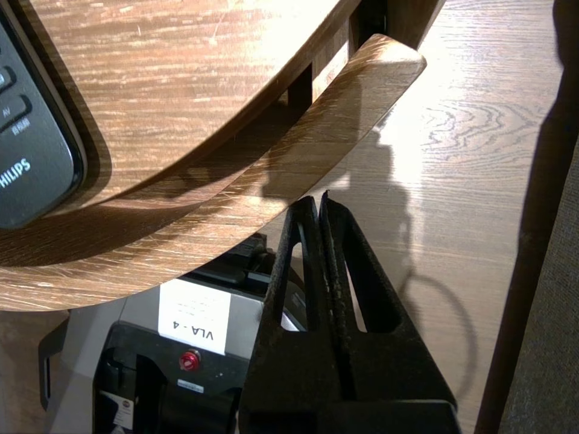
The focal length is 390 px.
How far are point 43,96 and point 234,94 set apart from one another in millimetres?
53

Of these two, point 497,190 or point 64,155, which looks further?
point 497,190

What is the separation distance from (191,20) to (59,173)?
0.057m

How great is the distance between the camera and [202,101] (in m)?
0.106

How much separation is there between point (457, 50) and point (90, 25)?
0.566m

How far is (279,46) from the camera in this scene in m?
0.097

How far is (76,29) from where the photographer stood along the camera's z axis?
0.357 ft

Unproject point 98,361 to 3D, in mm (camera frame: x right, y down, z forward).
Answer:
(-313, 237, 621)

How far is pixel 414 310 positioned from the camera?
675mm

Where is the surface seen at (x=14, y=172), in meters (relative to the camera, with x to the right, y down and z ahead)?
(-0.082, -0.013, 0.111)

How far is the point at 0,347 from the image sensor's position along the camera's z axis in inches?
38.97

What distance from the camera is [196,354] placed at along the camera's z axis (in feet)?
1.904

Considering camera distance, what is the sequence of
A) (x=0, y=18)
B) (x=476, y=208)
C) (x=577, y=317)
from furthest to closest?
1. (x=476, y=208)
2. (x=577, y=317)
3. (x=0, y=18)

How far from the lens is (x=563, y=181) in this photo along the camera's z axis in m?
0.556

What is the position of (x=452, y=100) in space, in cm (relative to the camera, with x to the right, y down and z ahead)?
(23.7, -17.0, 57.2)

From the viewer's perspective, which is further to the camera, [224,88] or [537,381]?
[537,381]

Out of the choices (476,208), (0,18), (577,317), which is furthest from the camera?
(476,208)

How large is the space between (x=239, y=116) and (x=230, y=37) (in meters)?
0.020

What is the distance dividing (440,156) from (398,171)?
0.208 feet

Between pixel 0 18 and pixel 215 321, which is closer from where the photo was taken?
pixel 0 18

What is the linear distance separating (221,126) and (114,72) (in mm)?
36

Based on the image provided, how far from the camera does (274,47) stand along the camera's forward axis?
3.84 inches

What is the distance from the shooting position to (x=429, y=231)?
62.0 cm
